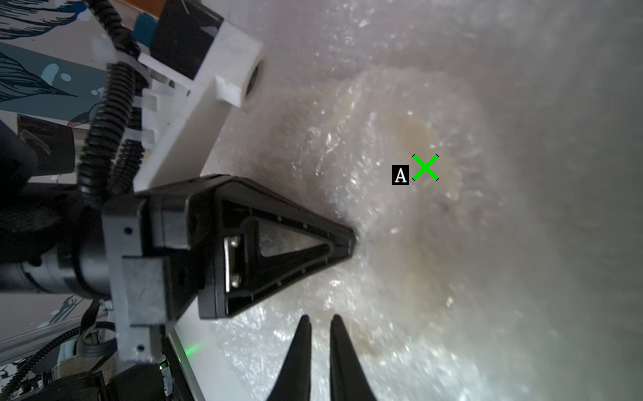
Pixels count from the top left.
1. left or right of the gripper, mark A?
right
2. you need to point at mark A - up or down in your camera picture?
up
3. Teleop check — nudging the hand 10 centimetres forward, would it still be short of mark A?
no
